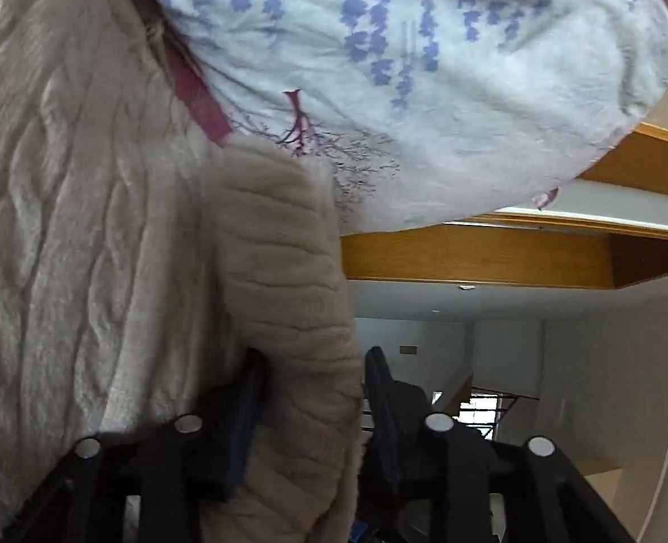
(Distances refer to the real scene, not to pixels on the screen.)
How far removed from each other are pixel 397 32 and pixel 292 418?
0.150 metres

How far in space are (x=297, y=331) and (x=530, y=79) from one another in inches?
6.86

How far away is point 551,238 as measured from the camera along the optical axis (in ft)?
4.989

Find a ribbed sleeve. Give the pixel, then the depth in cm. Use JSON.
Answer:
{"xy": [285, 335], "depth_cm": 10.4}

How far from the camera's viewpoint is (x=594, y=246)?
4.786 ft

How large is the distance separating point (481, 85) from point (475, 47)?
0.023 metres

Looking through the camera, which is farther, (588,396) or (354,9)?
(588,396)

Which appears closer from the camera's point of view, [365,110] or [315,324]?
[315,324]

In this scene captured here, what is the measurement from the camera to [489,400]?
438.5cm

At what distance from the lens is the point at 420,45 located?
0.122 meters

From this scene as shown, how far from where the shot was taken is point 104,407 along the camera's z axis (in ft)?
0.226

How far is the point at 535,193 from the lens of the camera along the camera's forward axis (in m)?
0.302

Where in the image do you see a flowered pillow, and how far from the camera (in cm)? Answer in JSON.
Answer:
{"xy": [432, 47], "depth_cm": 12.3}

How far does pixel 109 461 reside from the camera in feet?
0.201

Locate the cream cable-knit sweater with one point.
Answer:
[36,222]

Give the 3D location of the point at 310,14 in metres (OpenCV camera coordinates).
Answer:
(-0.007, -0.098, 0.106)

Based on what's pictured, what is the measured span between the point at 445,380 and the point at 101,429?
516.6cm

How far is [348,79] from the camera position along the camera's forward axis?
139 mm

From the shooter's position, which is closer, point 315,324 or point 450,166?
point 315,324

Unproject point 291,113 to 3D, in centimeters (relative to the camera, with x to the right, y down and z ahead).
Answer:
(-2.1, -8.1, 16.3)
